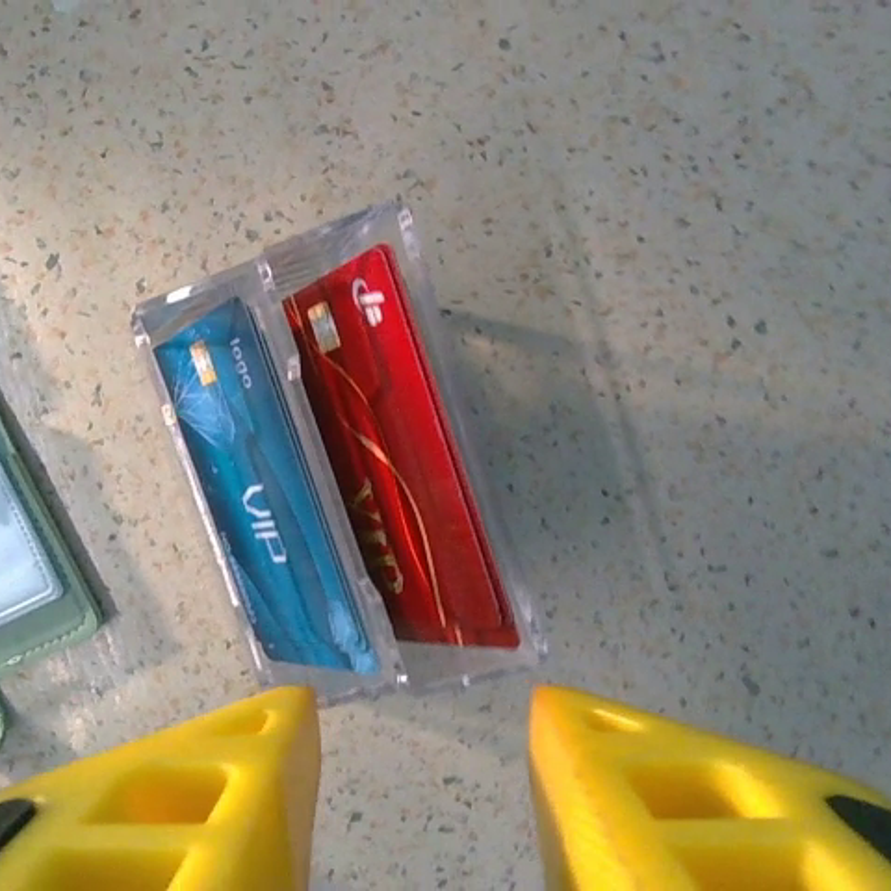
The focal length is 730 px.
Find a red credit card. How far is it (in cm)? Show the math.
Location: (375, 400)
Edge pixels: (332, 273), (456, 644)
Size in the image = √((456 − 332)² + (644 − 273)²) = 391 px
Physical size ≈ 8.9 cm
Distance from the camera = focal length × physical size / size in the image = 730 × 8.9 / 391 = 16.6 cm
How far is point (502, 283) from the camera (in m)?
0.210
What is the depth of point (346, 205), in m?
0.208
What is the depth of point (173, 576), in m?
0.217
